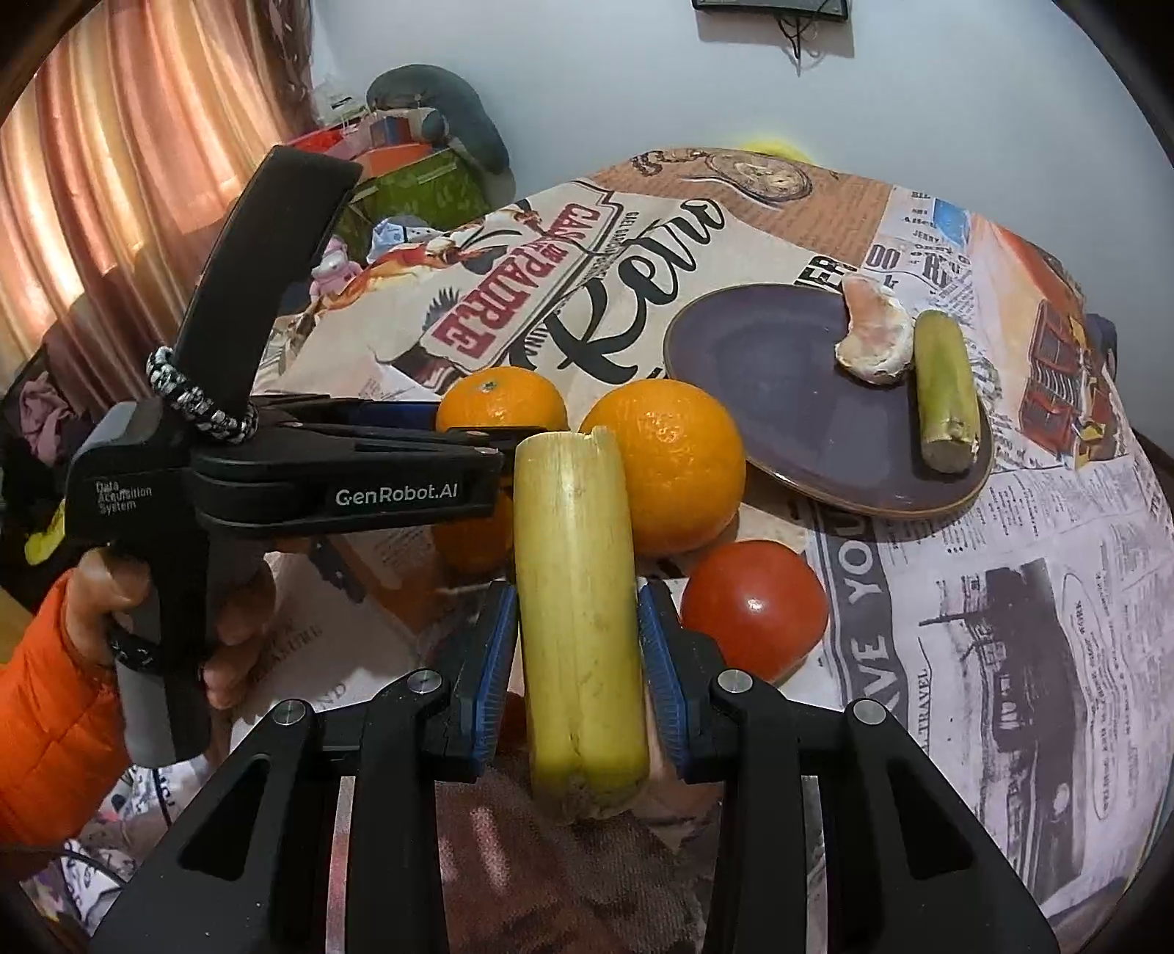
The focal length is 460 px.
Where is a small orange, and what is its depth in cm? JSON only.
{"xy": [495, 395], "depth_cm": 19.5}
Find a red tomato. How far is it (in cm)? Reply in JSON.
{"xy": [752, 594], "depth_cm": 12.0}
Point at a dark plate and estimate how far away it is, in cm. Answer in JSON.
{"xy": [837, 439], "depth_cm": 19.4}
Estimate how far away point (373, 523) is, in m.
0.105
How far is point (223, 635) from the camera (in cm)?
11.3
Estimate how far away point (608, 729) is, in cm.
8.8
